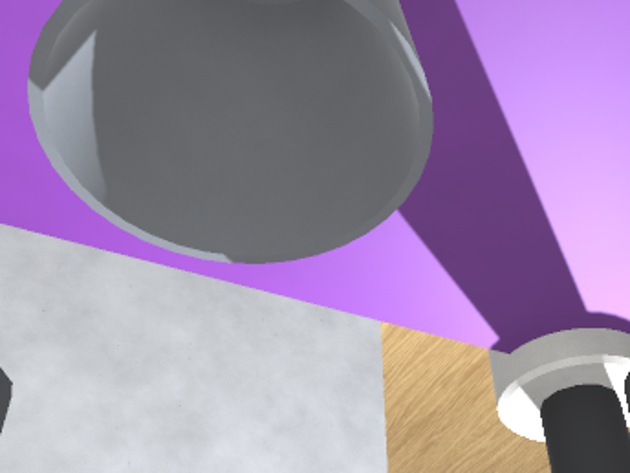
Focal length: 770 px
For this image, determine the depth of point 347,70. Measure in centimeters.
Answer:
~22.2 centimeters
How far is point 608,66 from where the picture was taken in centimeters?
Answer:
~27.5 centimeters
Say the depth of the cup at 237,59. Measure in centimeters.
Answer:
~24.0 centimeters
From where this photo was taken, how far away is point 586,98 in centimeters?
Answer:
~28.5 centimeters
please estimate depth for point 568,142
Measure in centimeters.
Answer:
~30.1 centimeters
